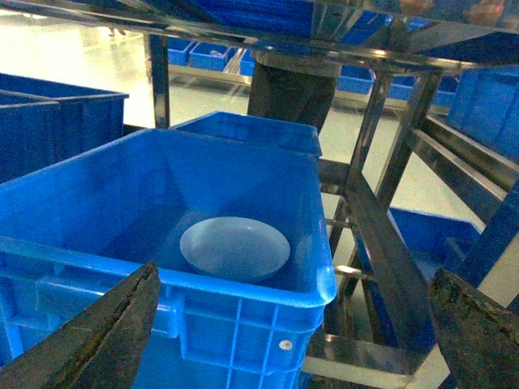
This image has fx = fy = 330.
<question>The crate seen at (244, 304), left of the hand or right of it? Answer in JSON.</question>
<answer>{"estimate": "left"}</answer>
<question>how far do the fingers have to go forward to get to the crate seen at (244, 304)
I need it in mm. Answer in JSON.</question>
<answer>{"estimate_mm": 89}</answer>
<question>Q: Based on the wrist camera image, which vertical direction must the end effector shift to point directly at the crate seen at (244, 304)? Answer in JSON.</question>
<answer>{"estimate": "down"}</answer>
